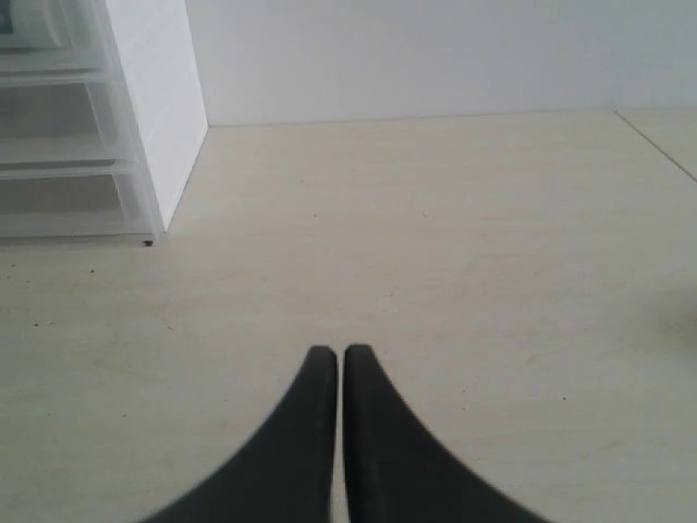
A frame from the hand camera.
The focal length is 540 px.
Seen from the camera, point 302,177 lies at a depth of 56.1 centimeters.
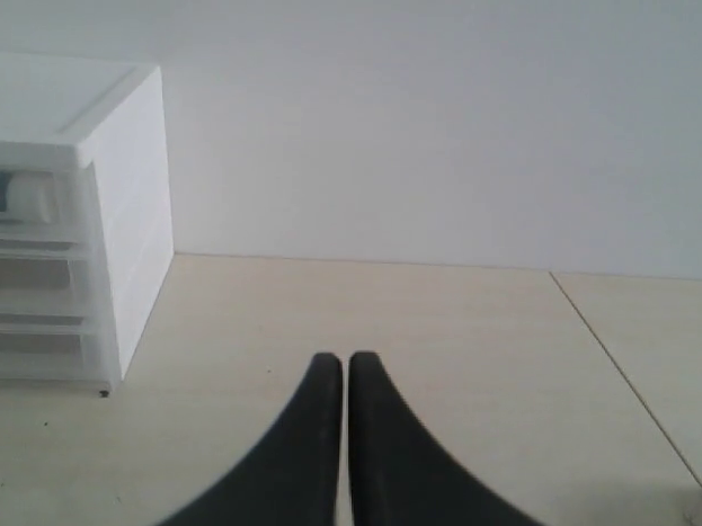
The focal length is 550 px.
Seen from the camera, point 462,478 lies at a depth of 7.4 centimeters.
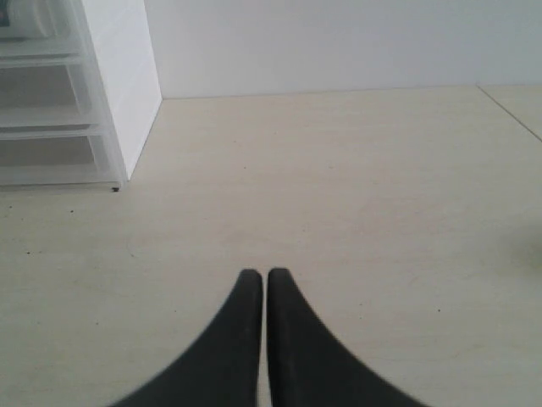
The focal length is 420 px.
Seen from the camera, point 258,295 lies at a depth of 9.9 centimeters.
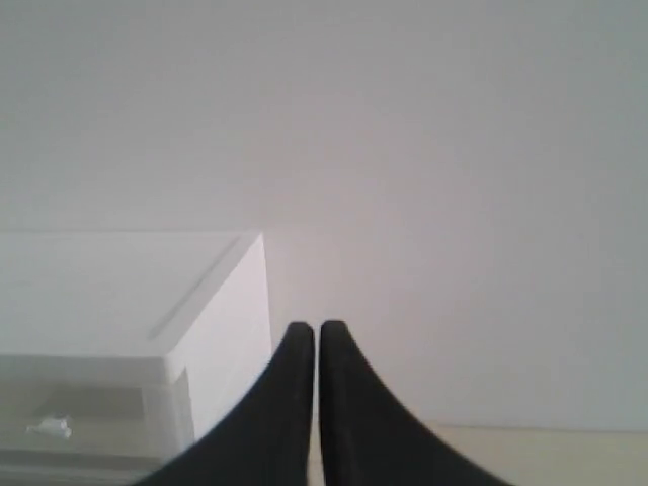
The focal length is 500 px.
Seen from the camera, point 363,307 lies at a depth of 55.1 centimeters.
